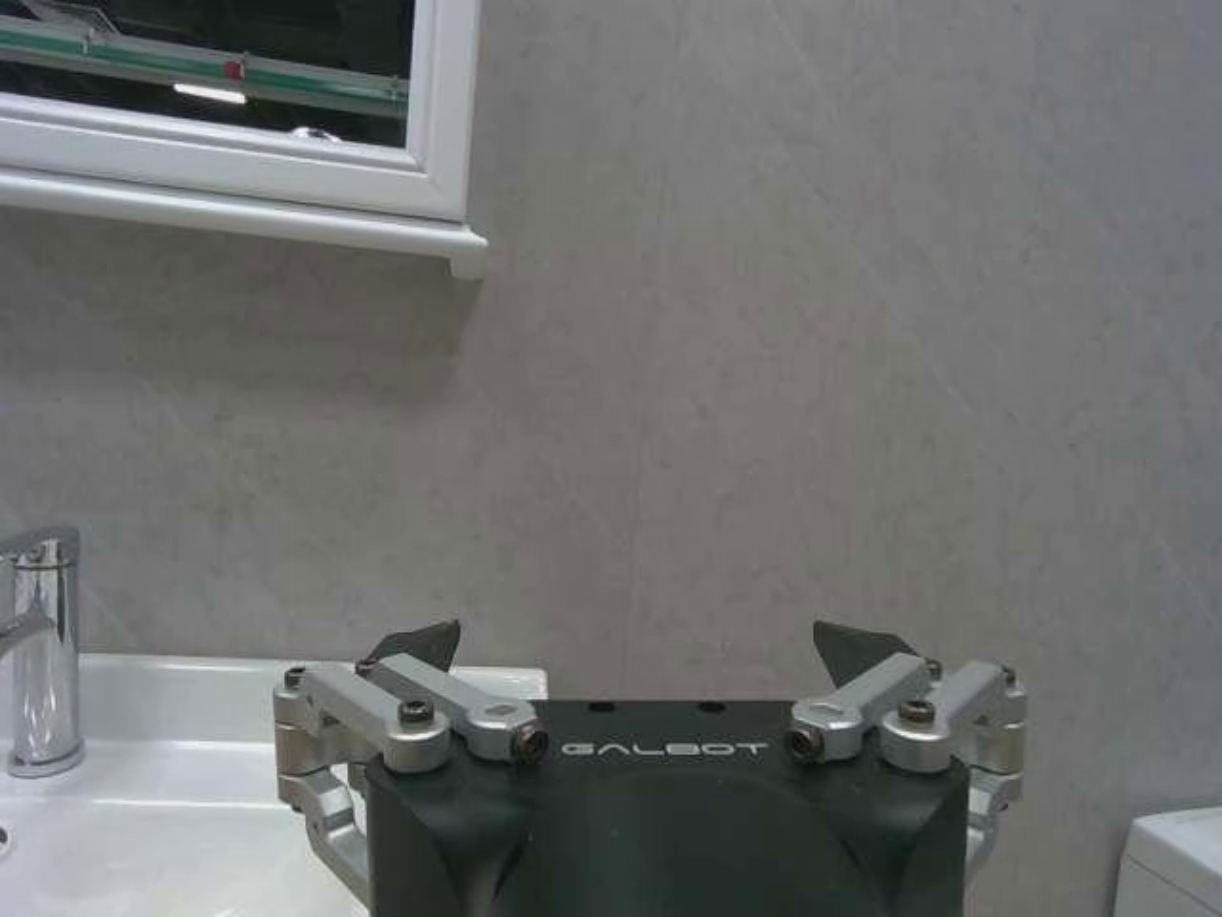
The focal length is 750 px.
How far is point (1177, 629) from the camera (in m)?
0.831
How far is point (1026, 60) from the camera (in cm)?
75.6
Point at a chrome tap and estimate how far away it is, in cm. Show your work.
Location: (44, 554)
Edges: (38, 530), (43, 774)
Apparent size = sqrt((43 - 38)^2 + (774 - 530)^2) = 244 px
Physical size: about 19.3 cm
Depth = focal length * physical size / apparent size = 750 * 19.3 / 244 = 59.3 cm
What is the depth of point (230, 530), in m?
0.660
